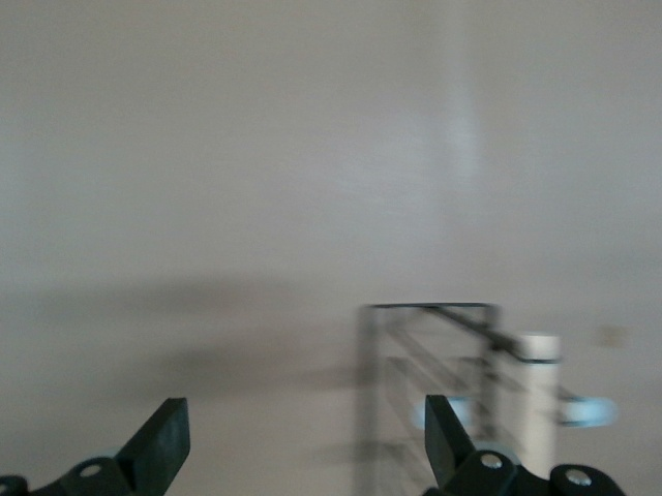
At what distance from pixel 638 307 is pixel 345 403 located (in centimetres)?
33.4

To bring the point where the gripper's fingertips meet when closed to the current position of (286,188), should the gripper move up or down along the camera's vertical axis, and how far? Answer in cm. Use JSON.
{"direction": "up", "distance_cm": 12.3}

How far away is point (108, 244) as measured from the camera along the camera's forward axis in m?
0.365

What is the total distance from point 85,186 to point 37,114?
7.4 cm

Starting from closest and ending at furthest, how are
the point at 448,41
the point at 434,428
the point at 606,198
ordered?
the point at 434,428
the point at 448,41
the point at 606,198

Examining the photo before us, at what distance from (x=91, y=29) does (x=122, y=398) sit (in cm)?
33.7

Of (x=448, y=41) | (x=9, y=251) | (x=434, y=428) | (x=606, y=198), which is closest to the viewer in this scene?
(x=434, y=428)

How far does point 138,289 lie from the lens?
370 millimetres

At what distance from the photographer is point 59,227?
0.359m

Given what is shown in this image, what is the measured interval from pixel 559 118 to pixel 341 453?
1.338 ft

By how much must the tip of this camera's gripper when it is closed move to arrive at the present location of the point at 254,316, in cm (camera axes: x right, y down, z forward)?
(-6.6, -0.1, 21.9)

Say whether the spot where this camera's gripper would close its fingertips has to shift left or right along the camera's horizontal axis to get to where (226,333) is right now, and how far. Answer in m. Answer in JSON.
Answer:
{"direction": "left", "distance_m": 0.093}

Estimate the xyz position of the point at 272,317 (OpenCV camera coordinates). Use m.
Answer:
(-0.059, 0.063, 0.386)

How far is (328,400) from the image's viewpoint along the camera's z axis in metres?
0.396

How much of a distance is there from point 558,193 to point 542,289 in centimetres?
10.2

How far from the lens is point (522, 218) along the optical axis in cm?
41.2

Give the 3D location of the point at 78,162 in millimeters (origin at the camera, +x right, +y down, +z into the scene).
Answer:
(-231, -81, 358)

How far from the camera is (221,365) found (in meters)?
0.382

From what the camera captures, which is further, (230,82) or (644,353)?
(644,353)

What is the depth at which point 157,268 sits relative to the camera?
37.1 centimetres

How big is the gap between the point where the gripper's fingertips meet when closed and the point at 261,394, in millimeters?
243

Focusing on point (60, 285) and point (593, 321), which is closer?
point (60, 285)

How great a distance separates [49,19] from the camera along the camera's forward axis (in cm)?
34.9

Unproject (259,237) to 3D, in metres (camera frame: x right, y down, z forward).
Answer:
(-0.071, -0.015, 0.381)

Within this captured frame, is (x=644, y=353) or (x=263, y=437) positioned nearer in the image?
(x=263, y=437)

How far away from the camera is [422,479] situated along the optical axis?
0.411m

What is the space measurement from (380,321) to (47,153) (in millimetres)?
343
